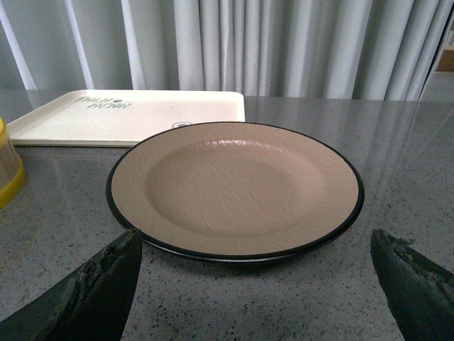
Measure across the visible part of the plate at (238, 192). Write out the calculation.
Actual size ≈ 20.6 cm
Edges: (106, 192), (363, 192)
Size in the image = 363 - 106 = 257 px
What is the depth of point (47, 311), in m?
0.064
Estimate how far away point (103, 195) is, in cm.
30.8
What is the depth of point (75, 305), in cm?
6.7
